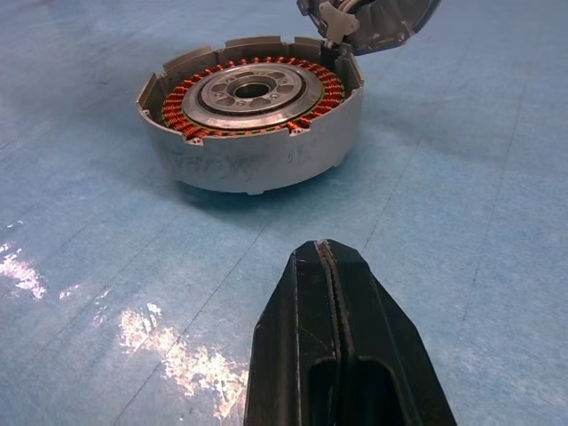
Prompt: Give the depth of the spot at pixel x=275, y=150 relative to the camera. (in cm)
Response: 12.5

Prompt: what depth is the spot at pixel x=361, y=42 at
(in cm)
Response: 15.6

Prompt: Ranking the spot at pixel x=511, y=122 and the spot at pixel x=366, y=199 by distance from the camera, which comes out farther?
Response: spot at pixel x=511, y=122

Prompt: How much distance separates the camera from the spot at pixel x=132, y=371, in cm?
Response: 10.5

